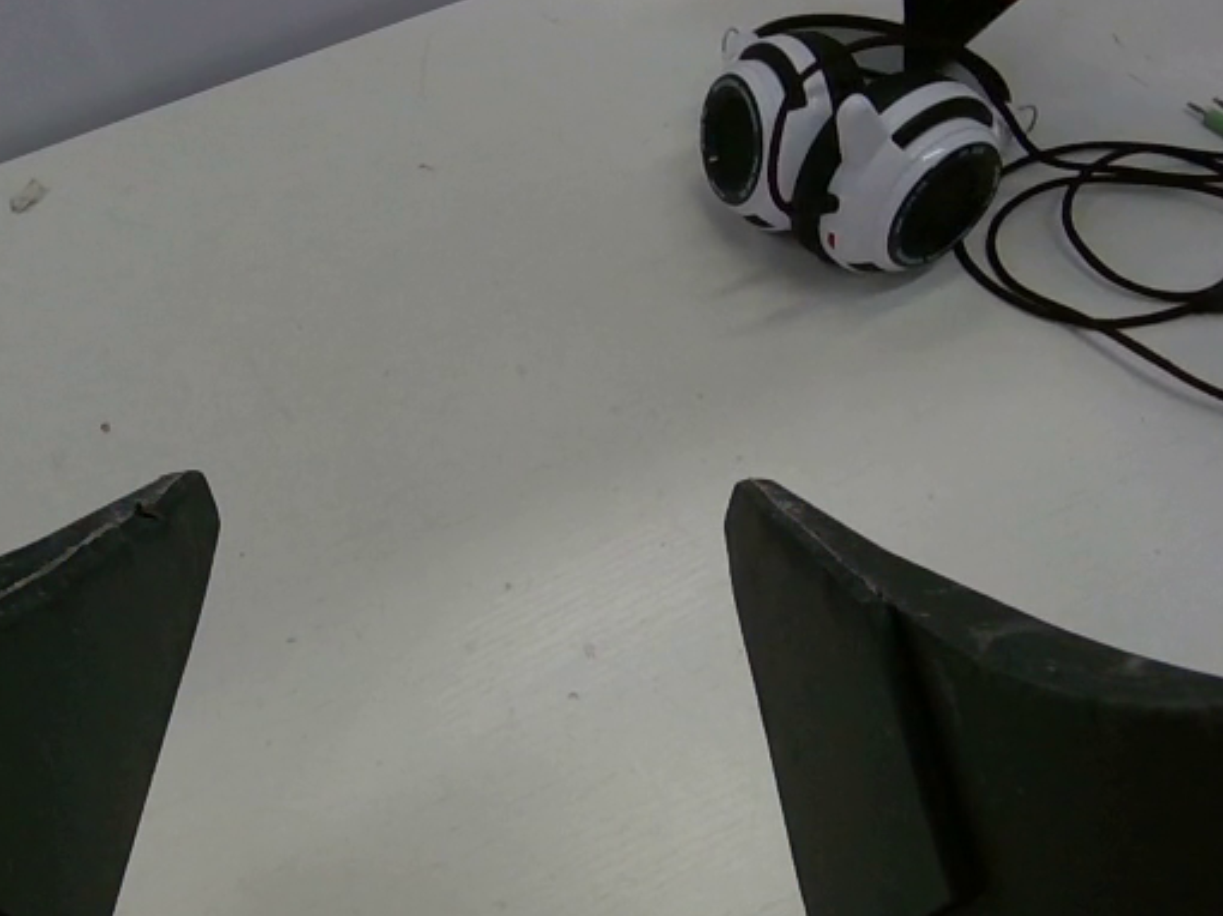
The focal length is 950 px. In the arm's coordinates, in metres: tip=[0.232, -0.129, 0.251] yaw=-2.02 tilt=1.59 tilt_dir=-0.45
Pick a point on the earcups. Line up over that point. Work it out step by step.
Earcups: pixel (902, 178)
Where the gripper would land: (555, 876)
Error right in the picture ≈ 0.170 m
Error up in the picture ≈ 0.260 m
Picture right, in the arm's axes = (cos(yaw), sin(yaw)) = (cos(-2.02), sin(-2.02)) = (-0.434, -0.901)
Picture up, in the arm's axes = (-sin(yaw), cos(yaw)) = (0.901, -0.434)
Move = error right × picture right + error up × picture up = 0.170 × (-0.434, -0.901) + 0.260 × (0.901, -0.434) = (0.160, -0.266) m
New position = tip + move = (0.232, -0.129) + (0.160, -0.266) = (0.392, -0.395) m
Length of the move = √(0.160² + (-0.266)²) = 0.310 m
Lined up before moving (within 0.02 m)? 0.310 ≥ 0.02, so no
